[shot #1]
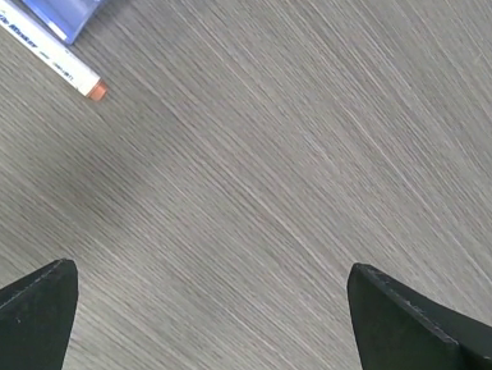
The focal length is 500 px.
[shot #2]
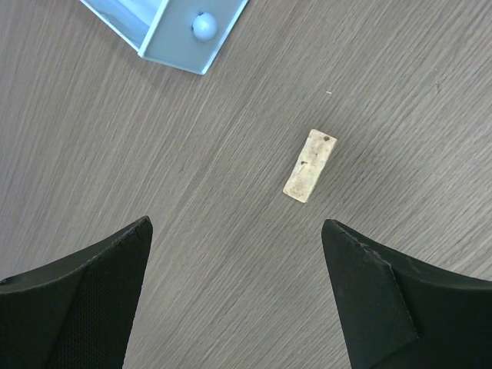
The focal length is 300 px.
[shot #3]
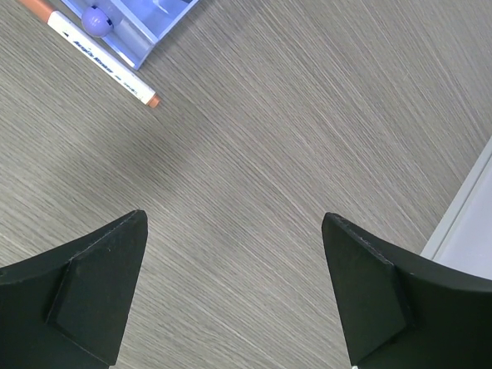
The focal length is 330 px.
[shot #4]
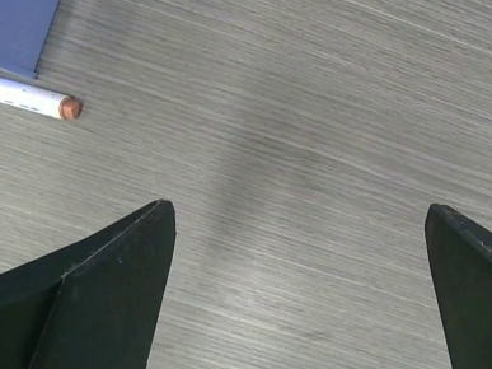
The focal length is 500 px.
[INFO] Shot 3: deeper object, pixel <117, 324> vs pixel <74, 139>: pixel <74, 139>
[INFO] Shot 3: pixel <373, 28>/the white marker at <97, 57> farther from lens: pixel <373, 28>
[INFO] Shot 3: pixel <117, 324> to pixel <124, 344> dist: 7.2 inches
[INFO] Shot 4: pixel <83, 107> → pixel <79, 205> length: 2.2 inches
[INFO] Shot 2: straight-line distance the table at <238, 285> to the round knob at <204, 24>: 8.5 inches
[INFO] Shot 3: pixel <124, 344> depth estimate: 10.6 inches
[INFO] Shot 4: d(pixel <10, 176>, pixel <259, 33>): 6.3 inches
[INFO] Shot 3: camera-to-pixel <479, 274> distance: 17.7 inches
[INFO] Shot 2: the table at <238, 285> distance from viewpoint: 10.9 inches
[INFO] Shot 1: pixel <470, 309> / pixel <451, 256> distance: 1.9 inches
